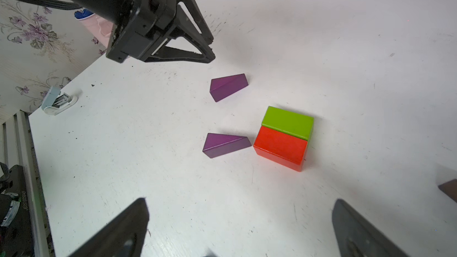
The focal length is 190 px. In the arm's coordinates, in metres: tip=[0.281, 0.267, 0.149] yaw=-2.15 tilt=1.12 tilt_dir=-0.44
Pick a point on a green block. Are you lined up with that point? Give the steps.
Green block: at (289, 122)
Spot straight below the gripper: (270, 232)
Offset right in the picture ≈ 0.039 m
Offset up in the picture ≈ 0.107 m
Picture right, in the arm's axes = (cos(yaw), sin(yaw)) = (cos(-2.15), sin(-2.15)) = (-0.547, -0.837)
Picture up, in the arm's axes = (-sin(yaw), cos(yaw)) = (0.837, -0.547)
Move = offset right × picture right + offset up × picture up = 0.039 × (-0.547, -0.837) + 0.107 × (0.837, -0.547) = (0.068, -0.091) m
Goal = tip + move = (0.281, 0.267) + (0.068, -0.091) = (0.349, 0.176) m
Distance to move = √(0.068² + (-0.091)²) = 0.114 m
Lined up (within 0.02 m)? 0.114 ≥ 0.02, so no
